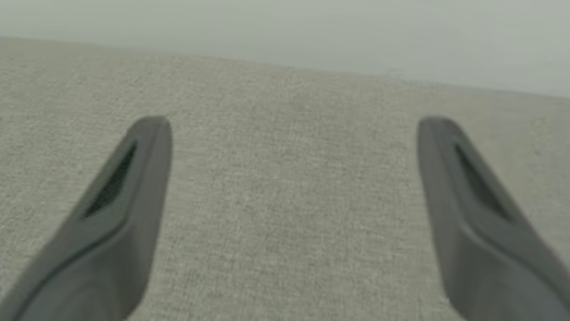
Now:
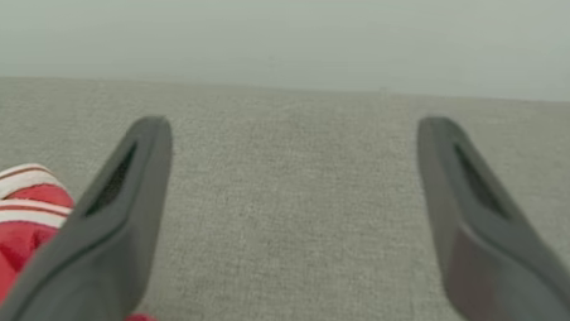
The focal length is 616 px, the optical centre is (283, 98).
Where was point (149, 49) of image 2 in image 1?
[148, 16]
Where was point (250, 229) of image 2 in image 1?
[247, 219]
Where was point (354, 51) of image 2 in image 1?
[363, 31]
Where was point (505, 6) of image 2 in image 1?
out of view
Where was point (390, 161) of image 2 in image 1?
[400, 153]
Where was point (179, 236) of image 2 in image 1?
[170, 223]
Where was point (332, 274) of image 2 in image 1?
[335, 276]
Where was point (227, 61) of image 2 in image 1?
[229, 33]
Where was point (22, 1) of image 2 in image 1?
out of view
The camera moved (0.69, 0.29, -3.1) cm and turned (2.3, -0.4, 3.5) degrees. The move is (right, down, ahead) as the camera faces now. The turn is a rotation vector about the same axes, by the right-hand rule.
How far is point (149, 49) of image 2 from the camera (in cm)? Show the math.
Same point in image 1: (148, 16)
Lens distortion: small
Without the rotation = (148, 16) rotated by (-2.3, 0.4, -3.5) degrees = (149, 49)
Parallax in x = 149 − 149 = 0 px, too small to triangulate
Depth ≈ 71.6 cm
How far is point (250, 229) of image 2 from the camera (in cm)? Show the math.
Same point in image 1: (247, 219)
Lens distortion: small
Without the rotation = (247, 219) rotated by (-2.3, 0.4, -3.5) degrees = (259, 247)
Parallax in y = 247 − 229 = 18 px
Pixels from centre = 247 − 98 = 149 px
Depth = (focal length × move down − pixels from centre × move ahead) ÷ parallax = (616 × 0.29 − 149 × (-3.1)) ÷ 18 = (178.64 − (-461.9)) ÷ 18 = 640.54 ÷ 18 = 35.6 cm
